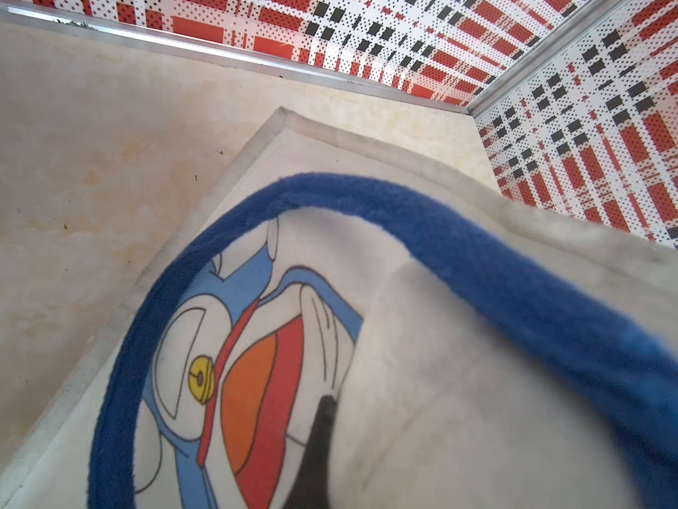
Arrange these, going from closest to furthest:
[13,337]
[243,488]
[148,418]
1. [243,488]
2. [148,418]
3. [13,337]

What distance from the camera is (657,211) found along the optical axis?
54.4 cm

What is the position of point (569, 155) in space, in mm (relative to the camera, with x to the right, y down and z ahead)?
(520, -208, 644)

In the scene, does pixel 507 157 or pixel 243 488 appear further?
pixel 507 157

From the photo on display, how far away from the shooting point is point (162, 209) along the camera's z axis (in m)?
0.32

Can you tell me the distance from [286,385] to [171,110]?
381 mm

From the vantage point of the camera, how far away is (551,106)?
2.168ft

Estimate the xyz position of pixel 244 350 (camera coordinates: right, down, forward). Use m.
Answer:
(-0.042, 0.040, 0.127)

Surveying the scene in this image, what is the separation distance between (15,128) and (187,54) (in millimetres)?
224

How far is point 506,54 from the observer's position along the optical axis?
0.65 m

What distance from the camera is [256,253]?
0.451ft

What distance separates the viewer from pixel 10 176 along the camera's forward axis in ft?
0.85

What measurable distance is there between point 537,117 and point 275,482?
85.8 cm

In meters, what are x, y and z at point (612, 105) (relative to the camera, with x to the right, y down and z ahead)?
(0.552, -0.282, 0.577)

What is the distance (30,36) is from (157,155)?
16.6 cm

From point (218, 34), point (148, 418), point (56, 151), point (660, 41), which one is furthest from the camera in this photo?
point (660, 41)

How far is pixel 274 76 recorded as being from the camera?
0.46 m

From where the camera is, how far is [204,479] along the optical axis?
0.12 m

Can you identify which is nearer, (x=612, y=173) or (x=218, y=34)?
(x=218, y=34)

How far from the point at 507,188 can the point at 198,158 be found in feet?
2.44

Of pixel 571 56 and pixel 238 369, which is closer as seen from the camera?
pixel 238 369

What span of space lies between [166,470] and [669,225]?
2.676ft

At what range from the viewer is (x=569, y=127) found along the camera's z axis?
2.094 ft
